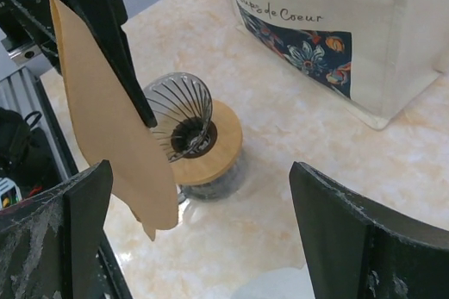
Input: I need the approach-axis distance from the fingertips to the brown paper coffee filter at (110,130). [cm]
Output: Something like 2.4 cm.
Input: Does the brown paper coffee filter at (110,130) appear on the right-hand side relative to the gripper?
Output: nope
